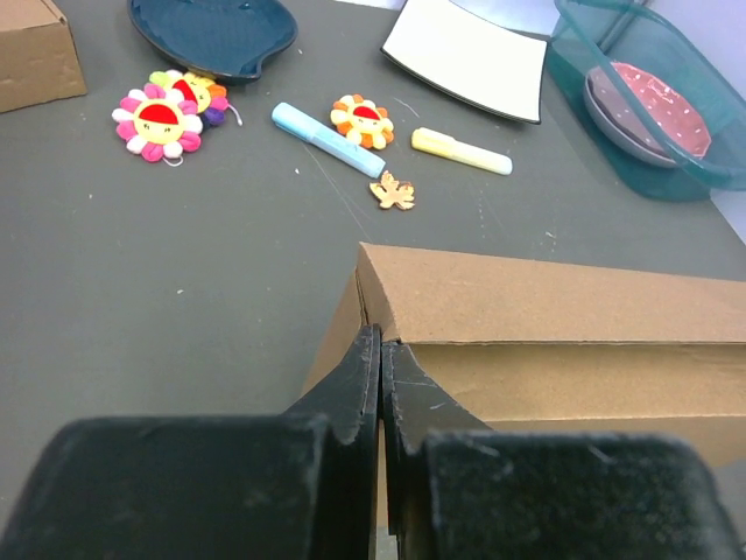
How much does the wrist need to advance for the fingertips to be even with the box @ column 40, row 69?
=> Approximately 10.7 in
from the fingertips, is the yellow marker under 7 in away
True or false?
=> False
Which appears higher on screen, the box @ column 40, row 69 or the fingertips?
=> The box @ column 40, row 69
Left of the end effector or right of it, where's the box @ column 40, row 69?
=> Left
